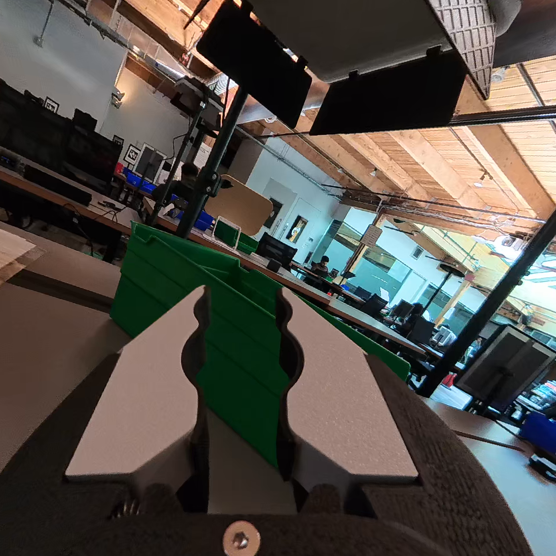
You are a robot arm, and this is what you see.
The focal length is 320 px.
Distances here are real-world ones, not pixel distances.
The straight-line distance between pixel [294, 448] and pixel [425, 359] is 457.7 centimeters.
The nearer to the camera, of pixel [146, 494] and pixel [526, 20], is pixel [146, 494].
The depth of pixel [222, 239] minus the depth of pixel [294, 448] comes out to 184.1 centimeters.
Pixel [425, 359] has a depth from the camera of 414.6 centimeters.
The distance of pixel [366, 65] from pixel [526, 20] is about 229.1 centimeters.
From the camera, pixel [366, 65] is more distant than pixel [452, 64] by 9.9 centimeters.
